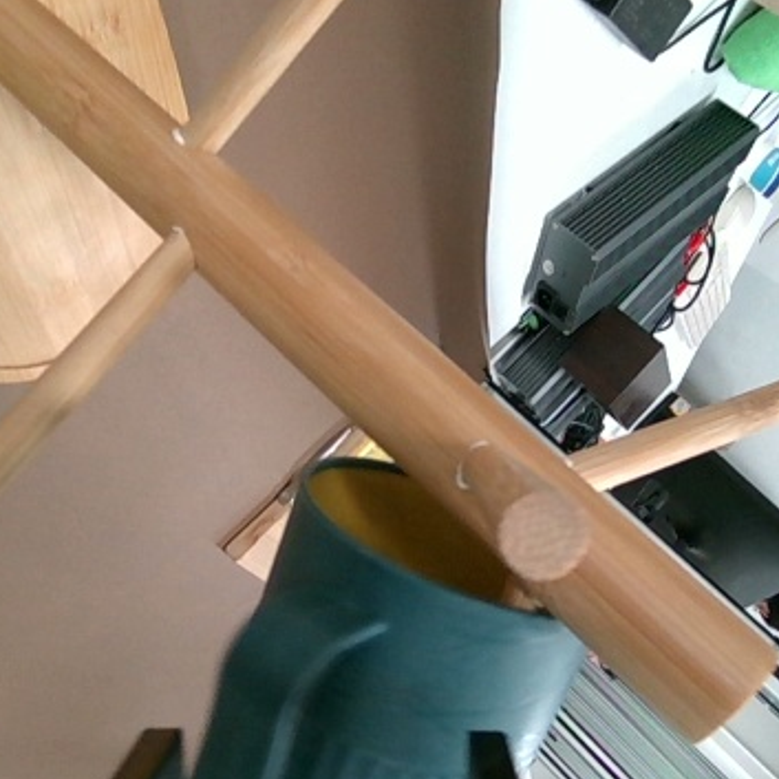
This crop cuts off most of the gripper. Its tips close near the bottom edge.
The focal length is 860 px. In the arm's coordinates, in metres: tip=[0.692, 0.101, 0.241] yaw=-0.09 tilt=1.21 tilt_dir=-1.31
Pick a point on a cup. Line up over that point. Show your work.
Cup: pixel (380, 649)
Going straight down, the gripper lands at: (284, 724)
Error right in the picture ≈ 0.022 m
Error up in the picture ≈ 0.010 m
Picture right, in the arm's axes = (cos(yaw), sin(yaw)) = (cos(-0.09), sin(-0.09)) = (0.996, -0.090)
Picture up, in the arm's axes = (-sin(yaw), cos(yaw)) = (0.090, 0.996)
Move = error right * picture right + error up * picture up = 0.022 * (0.996, -0.090) + 0.010 * (0.090, 0.996) = (0.023, 0.008) m
New position = tip + move = (0.692, 0.101) + (0.023, 0.008) = (0.715, 0.109) m
Distance to move = sqrt(0.023^2 + 0.008^2) = 0.024 m
Lined up before moving (within 0.02 m)? 0.024 >= 0.02, so no
